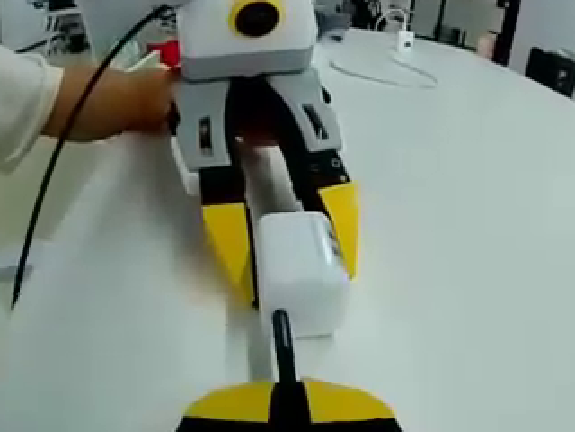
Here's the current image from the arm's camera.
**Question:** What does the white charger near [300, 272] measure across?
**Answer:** 3.6 cm.

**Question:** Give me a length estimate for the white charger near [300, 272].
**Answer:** 5.4 cm.

